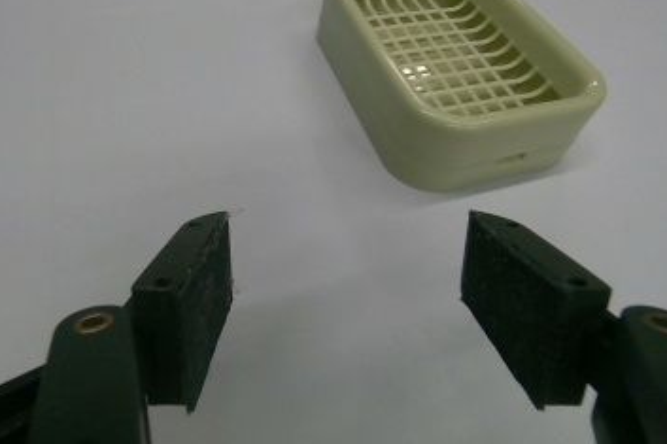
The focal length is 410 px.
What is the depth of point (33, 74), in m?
0.18
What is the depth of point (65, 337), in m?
0.06
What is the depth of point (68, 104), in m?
0.18
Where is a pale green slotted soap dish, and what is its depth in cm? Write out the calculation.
Pixel: (475, 91)
Edges: (344, 90), (603, 90)
Apparent size = 603 - 344 = 259 px
True size ≈ 10.0 cm
Distance = focal length * true size / apparent size = 410 * 10.0 / 259 = 15.8 cm
